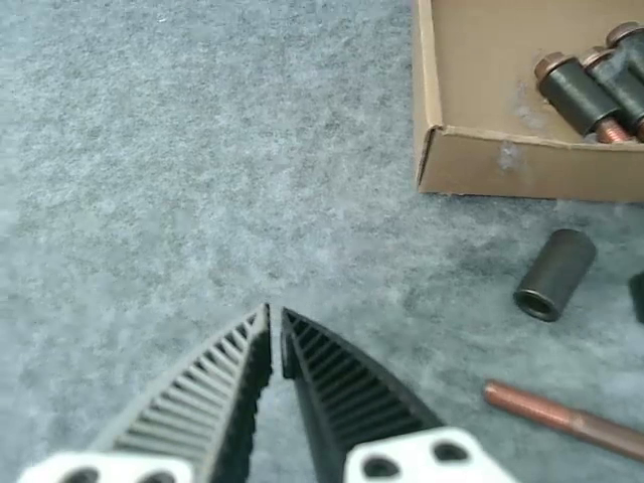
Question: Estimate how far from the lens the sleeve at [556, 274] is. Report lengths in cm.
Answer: 16.3 cm

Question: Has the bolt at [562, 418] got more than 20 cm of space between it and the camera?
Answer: no

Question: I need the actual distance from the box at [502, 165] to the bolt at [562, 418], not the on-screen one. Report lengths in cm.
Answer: 8.9 cm

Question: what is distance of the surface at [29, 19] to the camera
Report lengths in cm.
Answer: 27.6 cm

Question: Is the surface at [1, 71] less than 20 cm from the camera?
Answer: no

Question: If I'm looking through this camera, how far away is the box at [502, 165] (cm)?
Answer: 17.0 cm

